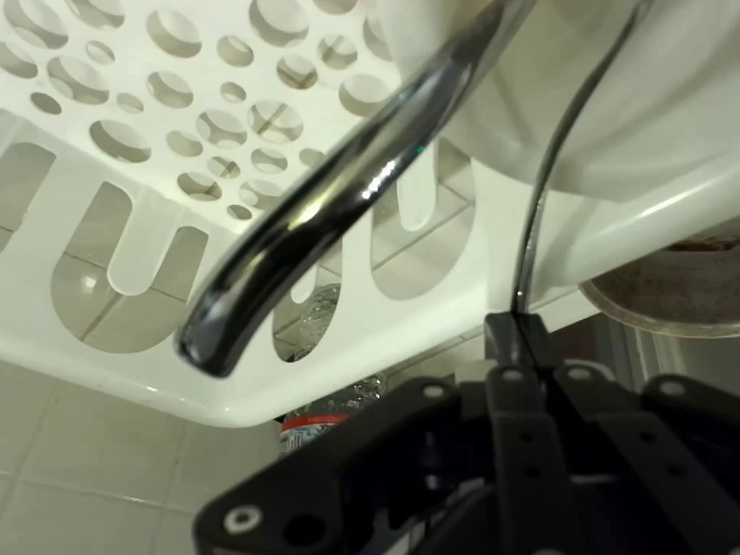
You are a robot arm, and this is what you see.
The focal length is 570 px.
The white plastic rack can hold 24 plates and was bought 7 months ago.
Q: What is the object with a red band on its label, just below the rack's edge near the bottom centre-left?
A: A clear plastic bottle
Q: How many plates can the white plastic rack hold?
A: The white plastic rack can hold 24 plates.
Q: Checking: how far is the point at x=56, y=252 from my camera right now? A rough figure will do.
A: 277 millimeters
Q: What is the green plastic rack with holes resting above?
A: The rack is white, not green; light tiles are below it.
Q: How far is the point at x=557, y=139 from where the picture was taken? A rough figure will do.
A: 149 millimeters
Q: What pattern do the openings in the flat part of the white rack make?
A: They are round holes of different sizes scattered across the surface.
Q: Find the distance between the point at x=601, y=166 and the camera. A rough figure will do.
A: 154 millimeters
